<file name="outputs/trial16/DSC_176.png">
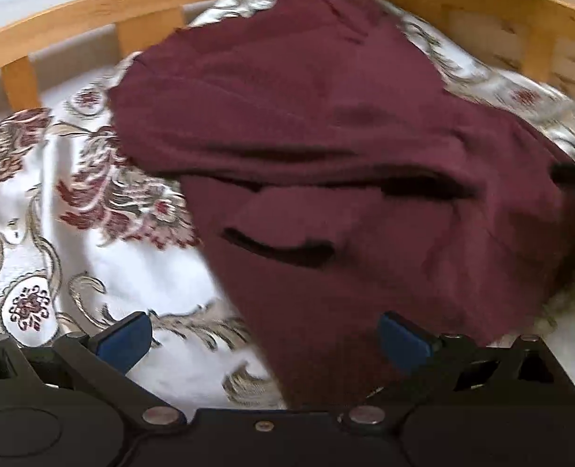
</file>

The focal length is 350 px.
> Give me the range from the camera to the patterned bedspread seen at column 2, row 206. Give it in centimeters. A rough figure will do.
Its depth is about 26 cm.
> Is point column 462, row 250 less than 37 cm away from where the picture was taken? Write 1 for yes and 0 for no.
1
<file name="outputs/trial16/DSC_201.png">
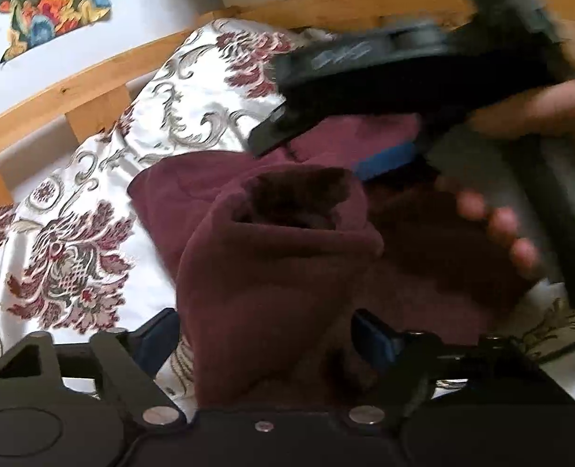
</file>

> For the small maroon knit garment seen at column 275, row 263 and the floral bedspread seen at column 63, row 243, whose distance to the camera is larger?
The floral bedspread is more distant.
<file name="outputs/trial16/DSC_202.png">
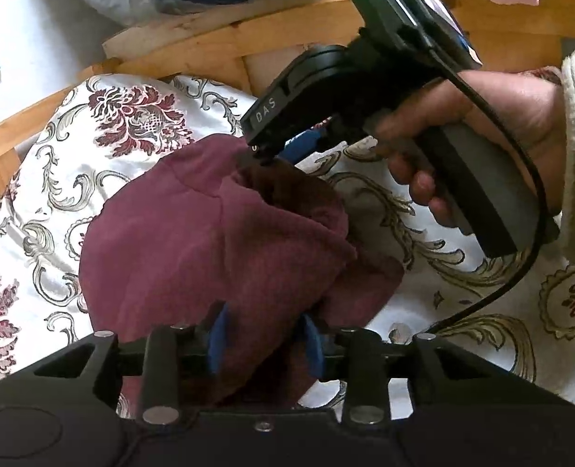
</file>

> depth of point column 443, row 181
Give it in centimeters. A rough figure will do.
It's 18 cm away.
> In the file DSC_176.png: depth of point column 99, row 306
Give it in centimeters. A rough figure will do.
I'd estimate 21 cm.
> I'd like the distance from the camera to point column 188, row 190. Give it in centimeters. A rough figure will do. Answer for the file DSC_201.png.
The depth is 29 cm.
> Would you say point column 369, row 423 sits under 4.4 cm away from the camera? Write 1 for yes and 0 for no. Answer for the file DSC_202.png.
0
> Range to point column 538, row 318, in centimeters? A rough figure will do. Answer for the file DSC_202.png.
About 17 cm from the camera.
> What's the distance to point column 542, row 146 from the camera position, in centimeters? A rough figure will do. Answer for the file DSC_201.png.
Depth: 12 cm.
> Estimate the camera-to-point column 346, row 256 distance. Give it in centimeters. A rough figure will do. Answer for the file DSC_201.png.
16 cm, roughly.
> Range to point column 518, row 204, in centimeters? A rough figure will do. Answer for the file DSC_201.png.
About 14 cm.
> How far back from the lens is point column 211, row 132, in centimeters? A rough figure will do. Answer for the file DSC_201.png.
It's about 41 cm away.
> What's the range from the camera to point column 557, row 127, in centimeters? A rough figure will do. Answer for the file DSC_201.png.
The depth is 11 cm.
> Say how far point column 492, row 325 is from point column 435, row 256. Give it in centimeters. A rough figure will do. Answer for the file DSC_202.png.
Around 8 cm.
